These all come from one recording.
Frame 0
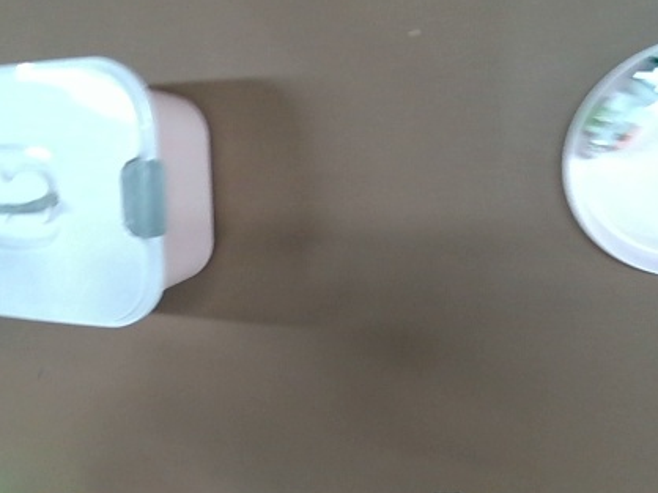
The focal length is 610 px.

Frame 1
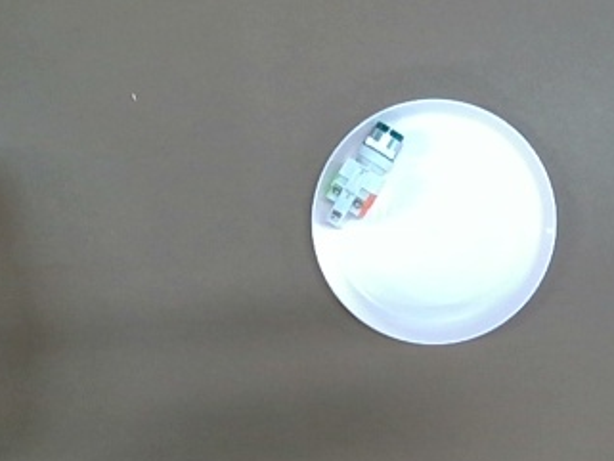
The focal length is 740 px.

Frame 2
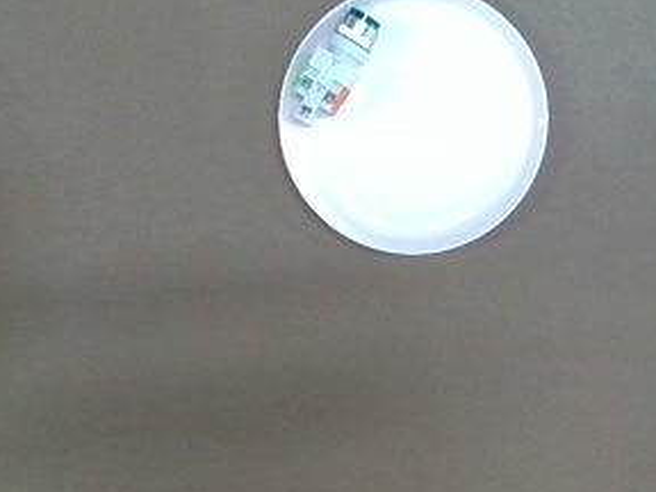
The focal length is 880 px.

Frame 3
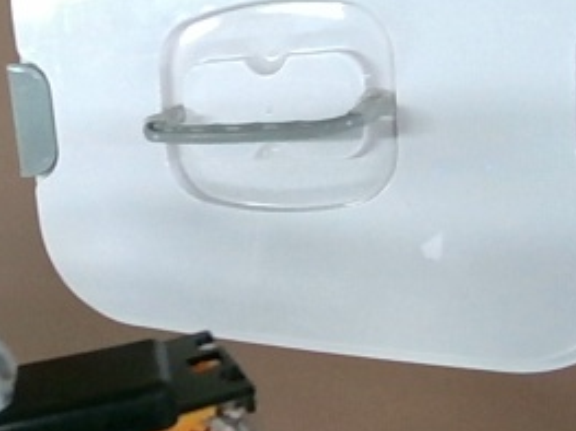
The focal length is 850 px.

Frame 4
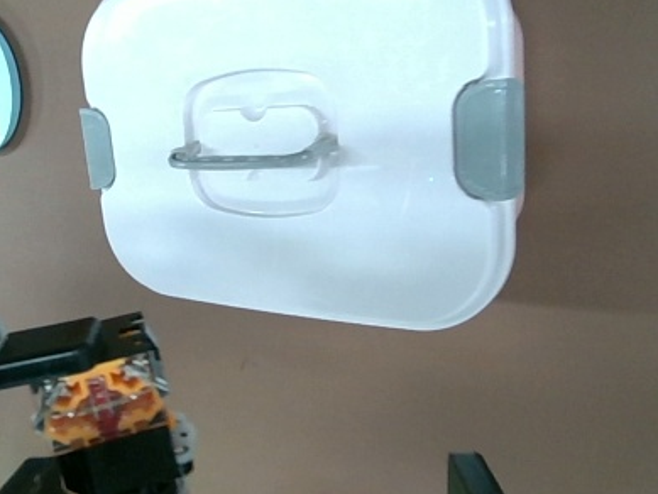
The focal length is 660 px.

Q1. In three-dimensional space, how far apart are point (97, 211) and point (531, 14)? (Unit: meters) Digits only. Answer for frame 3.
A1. 0.239

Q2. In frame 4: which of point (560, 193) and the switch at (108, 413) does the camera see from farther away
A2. point (560, 193)

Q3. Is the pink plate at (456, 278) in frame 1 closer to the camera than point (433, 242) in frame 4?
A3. no

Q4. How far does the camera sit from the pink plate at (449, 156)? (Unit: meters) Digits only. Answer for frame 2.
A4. 0.613

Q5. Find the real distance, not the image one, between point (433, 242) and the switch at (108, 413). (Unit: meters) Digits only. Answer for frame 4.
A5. 0.208

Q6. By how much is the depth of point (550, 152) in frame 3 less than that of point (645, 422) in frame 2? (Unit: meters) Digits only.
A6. 0.291

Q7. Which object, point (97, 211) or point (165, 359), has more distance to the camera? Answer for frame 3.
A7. point (97, 211)

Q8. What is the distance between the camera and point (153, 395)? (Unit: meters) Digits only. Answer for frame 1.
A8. 0.615

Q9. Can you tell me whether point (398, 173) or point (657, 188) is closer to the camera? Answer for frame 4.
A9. point (398, 173)

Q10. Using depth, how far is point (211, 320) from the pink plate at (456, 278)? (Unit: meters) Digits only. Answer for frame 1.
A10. 0.197

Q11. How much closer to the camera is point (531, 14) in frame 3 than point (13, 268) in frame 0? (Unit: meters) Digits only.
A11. 0.251

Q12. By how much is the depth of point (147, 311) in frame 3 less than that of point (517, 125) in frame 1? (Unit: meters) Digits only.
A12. 0.105

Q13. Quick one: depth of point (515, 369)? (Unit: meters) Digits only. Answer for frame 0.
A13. 0.575

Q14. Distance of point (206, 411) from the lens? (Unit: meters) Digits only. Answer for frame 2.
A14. 0.662

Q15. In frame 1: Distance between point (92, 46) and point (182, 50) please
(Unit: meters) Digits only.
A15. 0.070

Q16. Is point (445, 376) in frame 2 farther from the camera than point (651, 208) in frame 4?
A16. yes

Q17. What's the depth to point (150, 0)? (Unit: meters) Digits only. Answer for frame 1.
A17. 0.602

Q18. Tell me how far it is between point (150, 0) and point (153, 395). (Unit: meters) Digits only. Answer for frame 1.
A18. 0.308

